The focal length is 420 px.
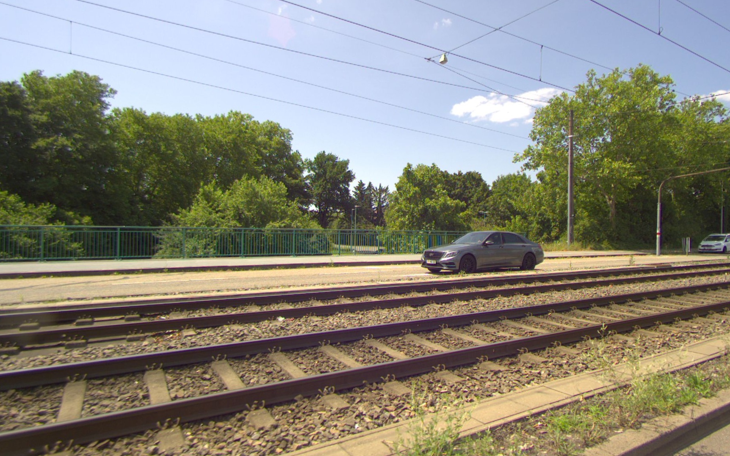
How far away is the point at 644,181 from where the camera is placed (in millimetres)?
37378

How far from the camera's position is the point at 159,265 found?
48.3 feet

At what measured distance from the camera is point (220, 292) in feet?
26.0

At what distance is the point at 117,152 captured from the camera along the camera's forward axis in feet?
154

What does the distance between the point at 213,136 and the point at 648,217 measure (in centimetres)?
5861

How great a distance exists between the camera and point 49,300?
7.06 m

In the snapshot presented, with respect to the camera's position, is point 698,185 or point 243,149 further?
point 243,149

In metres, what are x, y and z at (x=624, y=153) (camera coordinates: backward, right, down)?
(-39.51, 25.17, -6.91)

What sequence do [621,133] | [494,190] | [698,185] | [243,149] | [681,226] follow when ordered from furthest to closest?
[494,190]
[243,149]
[698,185]
[681,226]
[621,133]

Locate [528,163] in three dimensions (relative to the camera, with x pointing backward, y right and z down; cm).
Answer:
(-3686, 1470, -558)

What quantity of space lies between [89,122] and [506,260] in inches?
2111

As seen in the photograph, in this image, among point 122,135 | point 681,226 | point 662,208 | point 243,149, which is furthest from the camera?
point 243,149

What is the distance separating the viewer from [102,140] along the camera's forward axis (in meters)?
44.1

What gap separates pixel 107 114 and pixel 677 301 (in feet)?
187

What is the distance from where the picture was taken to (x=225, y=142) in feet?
214

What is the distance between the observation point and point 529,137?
37387 mm

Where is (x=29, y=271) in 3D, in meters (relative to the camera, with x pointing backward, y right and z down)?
(-12.95, -10.13, 1.26)

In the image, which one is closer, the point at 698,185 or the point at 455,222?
the point at 455,222

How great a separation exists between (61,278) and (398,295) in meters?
9.11

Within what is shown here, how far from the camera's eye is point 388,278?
10419mm

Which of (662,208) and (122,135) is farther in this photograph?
(122,135)

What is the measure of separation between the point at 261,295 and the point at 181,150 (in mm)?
57215

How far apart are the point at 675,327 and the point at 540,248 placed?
34.2 feet
